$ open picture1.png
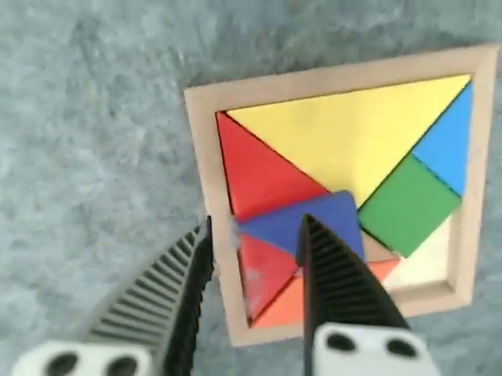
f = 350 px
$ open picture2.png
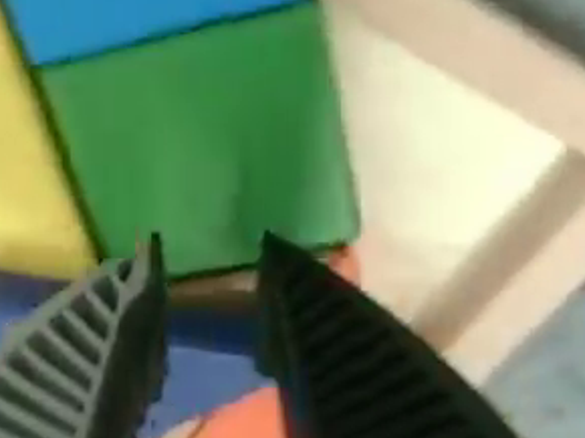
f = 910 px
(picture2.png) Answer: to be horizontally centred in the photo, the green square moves right.
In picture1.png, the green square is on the right.
